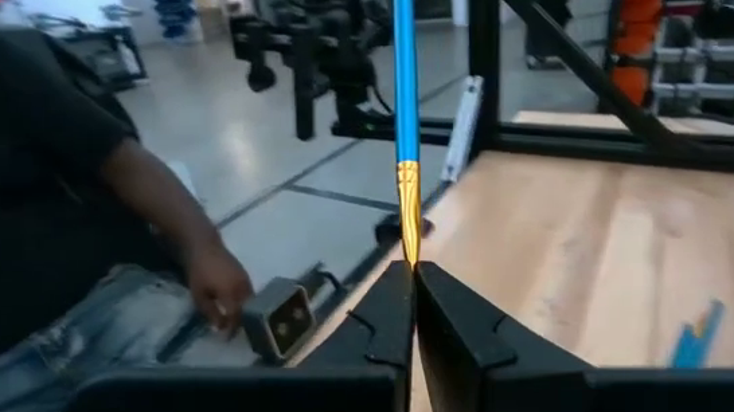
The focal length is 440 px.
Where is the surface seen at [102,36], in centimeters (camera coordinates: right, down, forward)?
(-292.5, -187.7, 476.4)

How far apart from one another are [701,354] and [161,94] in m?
5.861

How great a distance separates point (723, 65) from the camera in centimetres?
170.6

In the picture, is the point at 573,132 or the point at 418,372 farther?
the point at 573,132

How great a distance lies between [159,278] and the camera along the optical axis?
725 mm

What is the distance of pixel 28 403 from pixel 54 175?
314 mm

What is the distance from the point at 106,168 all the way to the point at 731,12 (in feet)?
2.958

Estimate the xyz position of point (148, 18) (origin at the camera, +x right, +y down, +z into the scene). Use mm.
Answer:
(-2549, -2197, 5025)

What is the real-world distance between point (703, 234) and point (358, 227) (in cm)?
184.9

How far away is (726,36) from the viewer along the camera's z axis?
0.595 m

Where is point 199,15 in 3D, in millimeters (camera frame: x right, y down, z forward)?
(-2043, -2331, 5264)

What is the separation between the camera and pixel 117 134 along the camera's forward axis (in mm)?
655

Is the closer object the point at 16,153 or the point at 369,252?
the point at 369,252

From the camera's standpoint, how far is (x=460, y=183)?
1.854 ft

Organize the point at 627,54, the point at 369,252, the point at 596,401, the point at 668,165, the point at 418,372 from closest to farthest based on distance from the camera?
the point at 596,401, the point at 418,372, the point at 369,252, the point at 668,165, the point at 627,54

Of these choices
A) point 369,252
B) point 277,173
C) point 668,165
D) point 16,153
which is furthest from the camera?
point 277,173

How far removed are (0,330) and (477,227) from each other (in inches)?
24.92

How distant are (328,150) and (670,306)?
299.2 cm

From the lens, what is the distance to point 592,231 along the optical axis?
16.91 inches

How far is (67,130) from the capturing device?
61.3cm

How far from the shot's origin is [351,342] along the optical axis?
0.211 ft

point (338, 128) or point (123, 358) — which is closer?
point (123, 358)

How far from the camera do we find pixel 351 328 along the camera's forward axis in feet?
0.229
